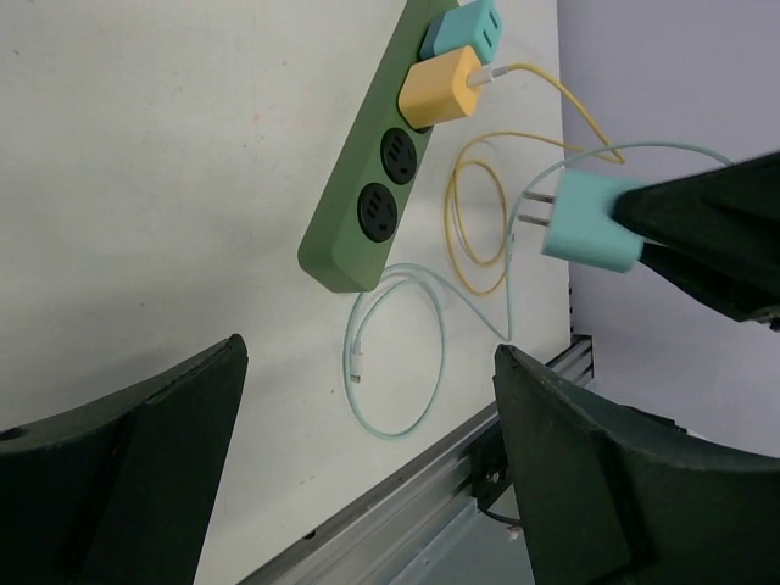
How wide is the plug at (436,94), for grasping purposes (cm)? Roughly is fine. Just the number.
5
Tell me how far it is between the green power strip at (350,234) and the plug at (436,94). In cm, please. Roughly is fine. Just the number.
10
